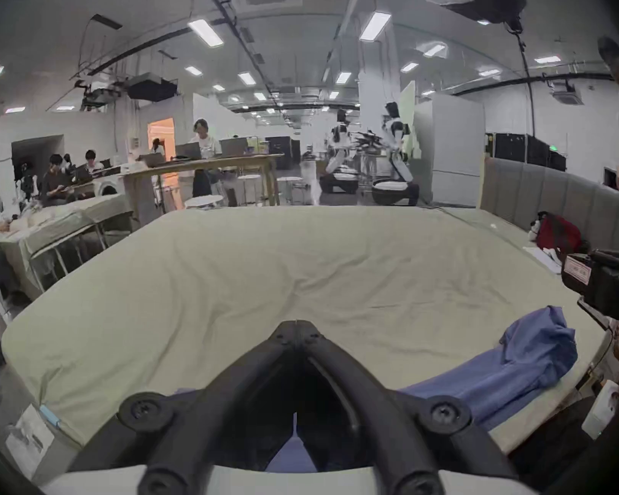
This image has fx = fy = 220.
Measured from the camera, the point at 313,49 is 5.42m away.
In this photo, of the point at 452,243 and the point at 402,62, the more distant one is the point at 402,62.
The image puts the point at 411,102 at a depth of 2.91m.
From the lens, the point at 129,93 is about 3.65m away.
